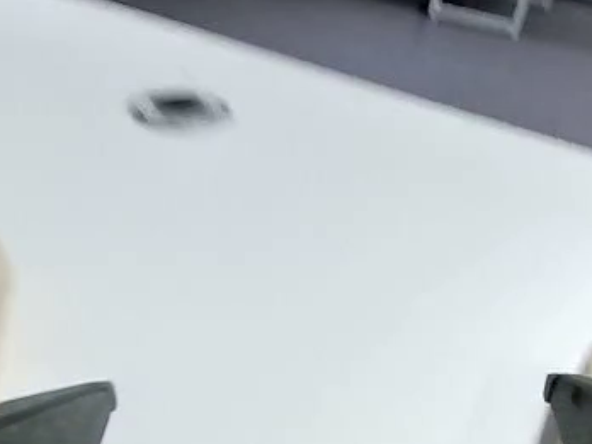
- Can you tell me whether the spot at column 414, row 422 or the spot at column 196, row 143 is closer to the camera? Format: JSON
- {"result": "spot at column 414, row 422"}
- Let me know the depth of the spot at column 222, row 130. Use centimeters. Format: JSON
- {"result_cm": 31.6}
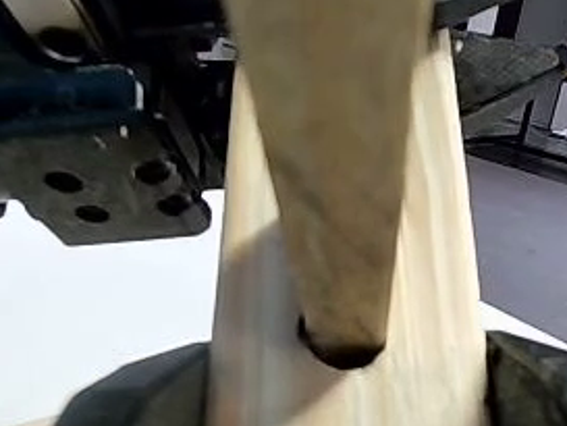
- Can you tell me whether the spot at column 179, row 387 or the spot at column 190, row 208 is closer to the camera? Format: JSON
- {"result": "spot at column 179, row 387"}
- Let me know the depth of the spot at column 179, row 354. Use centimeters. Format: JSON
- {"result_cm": 8.9}
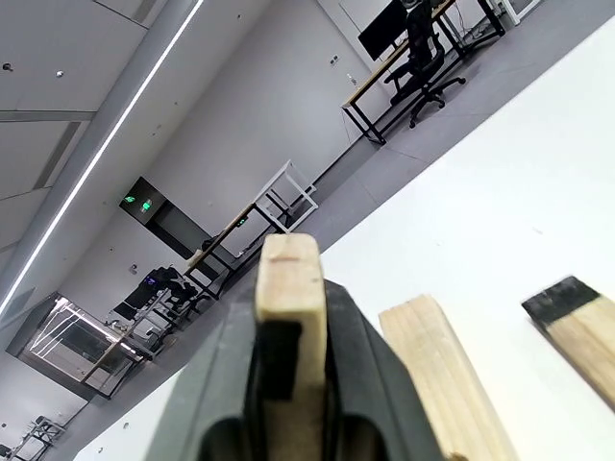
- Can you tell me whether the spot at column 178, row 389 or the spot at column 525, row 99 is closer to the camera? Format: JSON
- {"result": "spot at column 178, row 389"}
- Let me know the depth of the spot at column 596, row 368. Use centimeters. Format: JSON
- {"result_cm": 12.0}
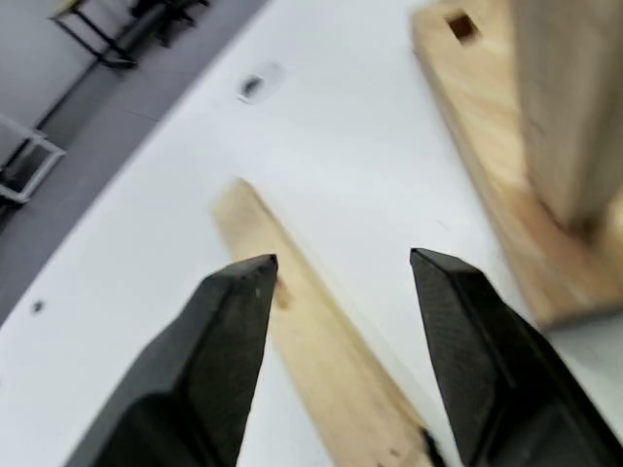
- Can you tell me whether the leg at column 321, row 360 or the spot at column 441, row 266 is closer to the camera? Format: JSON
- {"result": "spot at column 441, row 266"}
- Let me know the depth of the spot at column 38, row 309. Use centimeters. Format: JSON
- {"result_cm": 36.1}
